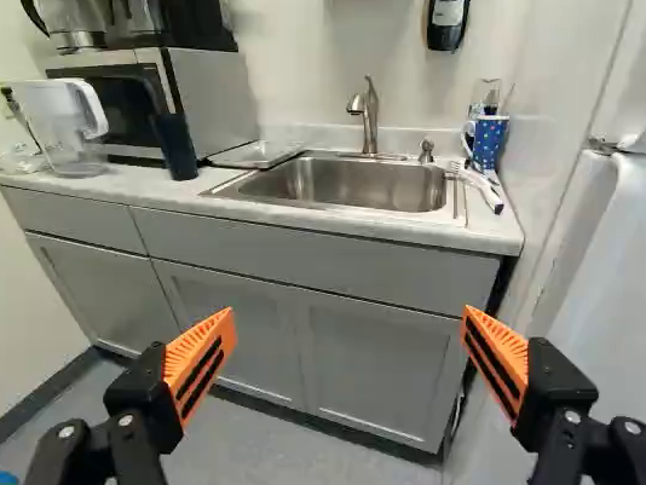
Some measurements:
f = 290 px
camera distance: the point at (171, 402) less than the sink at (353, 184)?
Yes
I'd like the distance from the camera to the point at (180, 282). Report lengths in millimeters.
877 millimeters
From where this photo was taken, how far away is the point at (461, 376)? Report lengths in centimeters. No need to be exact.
66 centimeters
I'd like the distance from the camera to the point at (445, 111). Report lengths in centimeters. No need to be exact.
94 centimeters
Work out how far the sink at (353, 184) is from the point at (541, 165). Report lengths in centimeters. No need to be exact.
60 centimeters
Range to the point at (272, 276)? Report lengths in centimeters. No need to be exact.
73 centimeters
